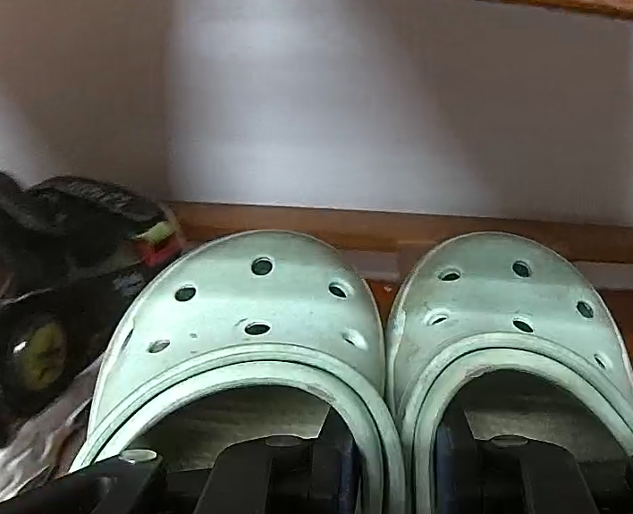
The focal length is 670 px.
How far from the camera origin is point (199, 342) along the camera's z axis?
0.428 ft

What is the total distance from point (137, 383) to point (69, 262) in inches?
4.59

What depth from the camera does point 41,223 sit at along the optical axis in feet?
0.696

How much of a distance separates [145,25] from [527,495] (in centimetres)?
28.8

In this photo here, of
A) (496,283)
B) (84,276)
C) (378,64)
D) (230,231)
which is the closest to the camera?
(496,283)

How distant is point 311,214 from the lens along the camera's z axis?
1.159 feet

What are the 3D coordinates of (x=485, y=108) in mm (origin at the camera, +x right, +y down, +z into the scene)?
(83, -74, 320)

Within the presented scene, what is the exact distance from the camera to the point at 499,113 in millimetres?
321

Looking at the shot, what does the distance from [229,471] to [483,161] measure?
0.915 feet

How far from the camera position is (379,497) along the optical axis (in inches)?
4.41

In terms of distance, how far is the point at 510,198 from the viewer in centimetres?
35.1

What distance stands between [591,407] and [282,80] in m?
0.237

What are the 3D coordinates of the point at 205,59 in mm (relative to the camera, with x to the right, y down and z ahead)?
(-56, -95, 314)

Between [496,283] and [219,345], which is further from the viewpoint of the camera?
[496,283]

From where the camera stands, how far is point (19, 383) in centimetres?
19.5

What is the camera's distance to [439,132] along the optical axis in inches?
13.01

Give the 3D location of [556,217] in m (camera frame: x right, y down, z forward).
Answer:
(0.133, -0.022, 0.357)

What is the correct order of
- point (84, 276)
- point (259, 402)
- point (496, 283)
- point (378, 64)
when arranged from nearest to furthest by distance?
point (259, 402) < point (496, 283) < point (84, 276) < point (378, 64)

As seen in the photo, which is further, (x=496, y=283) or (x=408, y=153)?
(x=408, y=153)

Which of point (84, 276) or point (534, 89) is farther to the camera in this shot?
point (534, 89)

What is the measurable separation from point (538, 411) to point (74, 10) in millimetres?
281

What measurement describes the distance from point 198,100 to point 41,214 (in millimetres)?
132

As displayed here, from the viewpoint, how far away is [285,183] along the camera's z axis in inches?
13.94
